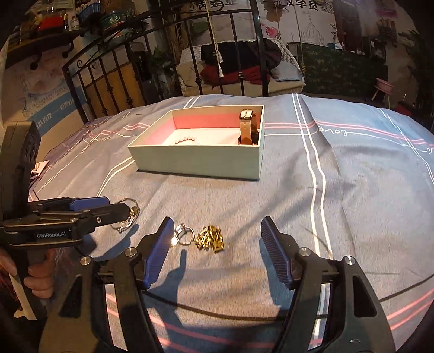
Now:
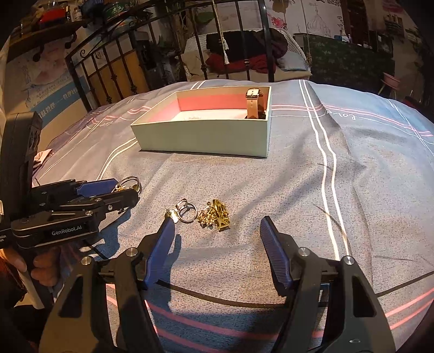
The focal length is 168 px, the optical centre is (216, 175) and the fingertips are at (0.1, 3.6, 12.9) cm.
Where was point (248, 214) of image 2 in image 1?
[240, 237]
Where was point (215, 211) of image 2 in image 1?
[210, 236]
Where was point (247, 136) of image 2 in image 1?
[240, 160]
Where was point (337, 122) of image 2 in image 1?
[329, 141]
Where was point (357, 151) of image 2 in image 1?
[347, 170]
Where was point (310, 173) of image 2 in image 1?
[299, 196]
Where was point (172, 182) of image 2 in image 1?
[170, 205]
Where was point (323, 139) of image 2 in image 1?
[314, 160]
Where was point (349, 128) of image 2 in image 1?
[340, 147]
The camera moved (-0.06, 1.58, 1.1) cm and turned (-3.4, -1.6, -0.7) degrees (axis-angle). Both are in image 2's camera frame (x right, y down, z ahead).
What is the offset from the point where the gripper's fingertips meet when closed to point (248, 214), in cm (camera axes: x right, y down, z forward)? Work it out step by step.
Same point in image 1: (240, 237)
Lens distortion: too large to triangulate
Estimated depth ≈ 13.5 cm
Right of the camera = (x − centre x) × depth ÷ focal length = (248 − 216) × 13.5 ÷ 168 = 2.6 cm
Down from the camera = (y − centre y) × depth ÷ focal length = (214 − 175) × 13.5 ÷ 168 = 3.1 cm
From the fingertips = (right, down, depth) − fingertips = (2.6, 3.1, 13.5) − (0.1, 3.6, 12.9) = (2.5, -0.5, 0.6) cm
Would the fingertips close on that exact spot? maybe
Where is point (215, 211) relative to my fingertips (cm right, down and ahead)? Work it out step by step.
Same point in image 1: (210, 236)
Lens distortion: too large to triangulate
Estimated depth ≈ 14.3 cm
Right of the camera = (x − centre x) × depth ÷ focal length = (215 − 216) × 14.3 ÷ 168 = -0.1 cm
Down from the camera = (y − centre y) × depth ÷ focal length = (211 − 175) × 14.3 ÷ 168 = 3.1 cm
From the fingertips = (right, down, depth) − fingertips = (-0.1, 3.1, 14.3) − (0.1, 3.6, 12.9) = (-0.2, -0.5, 1.4) cm
Would the fingertips close on that exact spot? maybe
